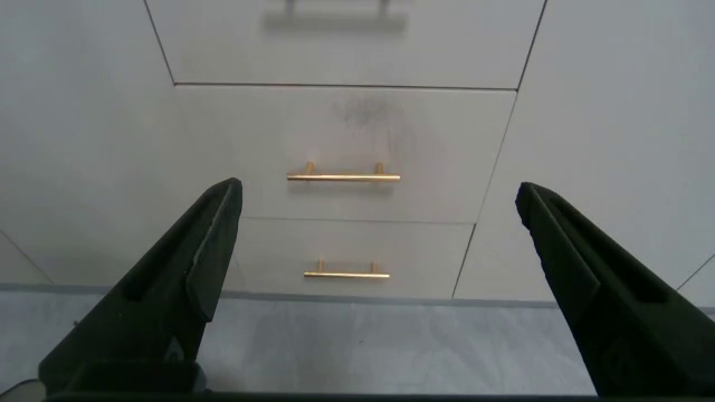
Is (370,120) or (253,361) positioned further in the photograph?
(253,361)

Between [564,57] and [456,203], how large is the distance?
246mm

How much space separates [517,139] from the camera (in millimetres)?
480

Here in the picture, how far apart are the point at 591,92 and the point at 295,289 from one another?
0.617 metres

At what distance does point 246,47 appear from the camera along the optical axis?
39.3 cm

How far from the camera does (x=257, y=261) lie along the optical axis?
27.13 inches

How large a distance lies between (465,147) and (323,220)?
250 mm

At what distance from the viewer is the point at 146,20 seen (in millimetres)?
375

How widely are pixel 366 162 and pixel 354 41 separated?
0.553 ft

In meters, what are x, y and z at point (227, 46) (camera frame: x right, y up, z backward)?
(-0.139, 0.165, -0.393)

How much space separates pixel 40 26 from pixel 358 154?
373 millimetres

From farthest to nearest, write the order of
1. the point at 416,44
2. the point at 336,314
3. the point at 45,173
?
the point at 336,314, the point at 45,173, the point at 416,44

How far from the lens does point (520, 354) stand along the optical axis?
0.720 m

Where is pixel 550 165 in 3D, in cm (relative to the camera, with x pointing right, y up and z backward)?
(27.4, 4.7, -51.3)

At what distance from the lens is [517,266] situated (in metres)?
0.695

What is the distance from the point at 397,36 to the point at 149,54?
271mm

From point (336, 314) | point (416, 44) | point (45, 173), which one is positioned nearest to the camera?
point (416, 44)

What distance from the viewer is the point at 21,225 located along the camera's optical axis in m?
0.644

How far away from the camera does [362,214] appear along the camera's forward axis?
0.586 m

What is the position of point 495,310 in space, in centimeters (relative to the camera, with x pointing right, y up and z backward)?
(30.4, -24.3, -79.2)

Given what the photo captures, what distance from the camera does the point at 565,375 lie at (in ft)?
2.259

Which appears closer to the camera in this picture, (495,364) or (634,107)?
(634,107)

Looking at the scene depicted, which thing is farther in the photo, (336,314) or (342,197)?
(336,314)
